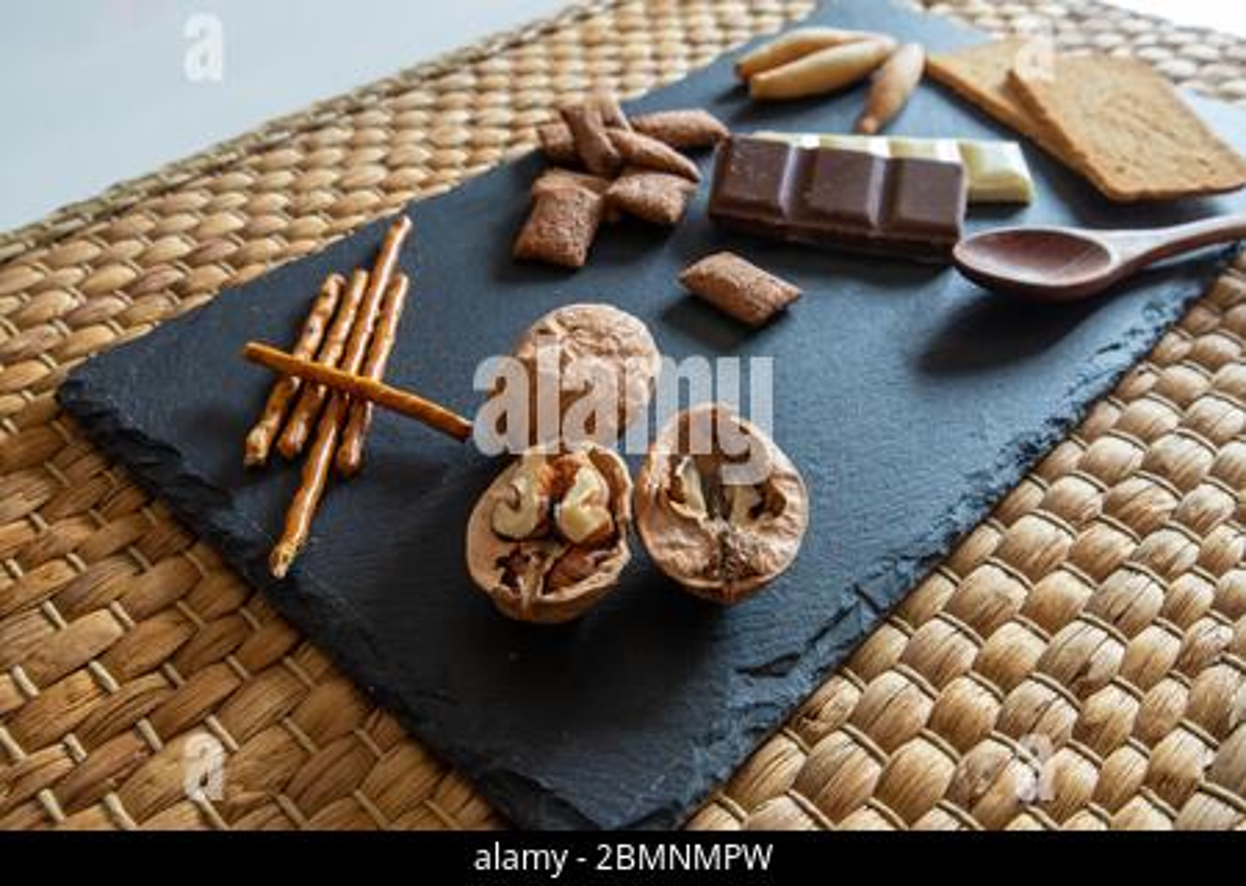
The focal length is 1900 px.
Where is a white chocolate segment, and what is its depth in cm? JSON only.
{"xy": [970, 153], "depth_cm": 53.0}
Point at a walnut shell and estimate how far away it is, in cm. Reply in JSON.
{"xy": [718, 510], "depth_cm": 41.5}
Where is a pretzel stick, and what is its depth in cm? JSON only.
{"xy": [336, 411], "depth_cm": 45.2}
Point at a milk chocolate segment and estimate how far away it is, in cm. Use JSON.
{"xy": [840, 197], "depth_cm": 50.6}
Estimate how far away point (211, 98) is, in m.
0.625
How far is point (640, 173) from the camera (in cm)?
52.4
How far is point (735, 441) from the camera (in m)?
0.416
